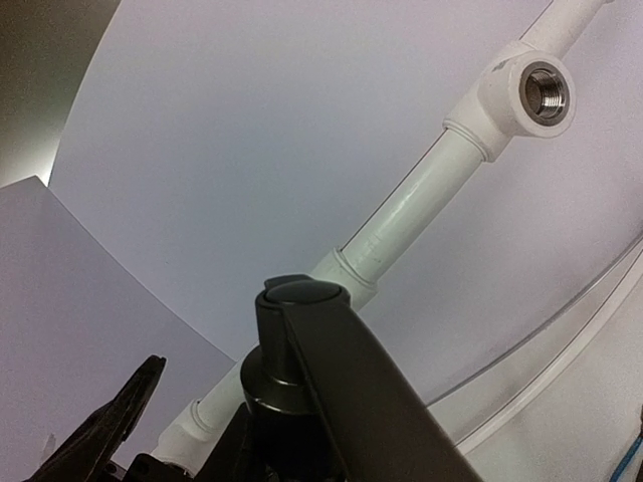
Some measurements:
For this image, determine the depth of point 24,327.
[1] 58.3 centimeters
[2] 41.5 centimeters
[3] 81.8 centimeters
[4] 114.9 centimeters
[2]
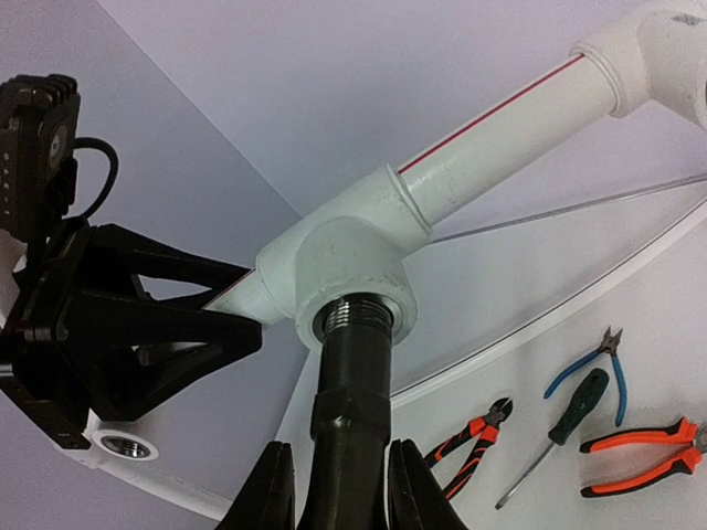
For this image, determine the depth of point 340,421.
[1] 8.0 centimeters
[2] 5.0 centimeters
[1]
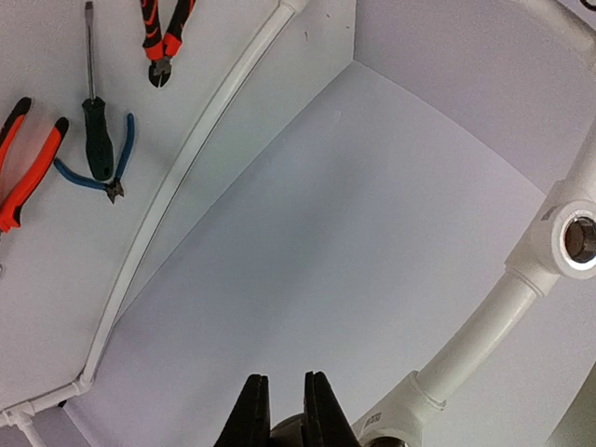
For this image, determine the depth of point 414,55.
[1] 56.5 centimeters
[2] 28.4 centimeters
[1]
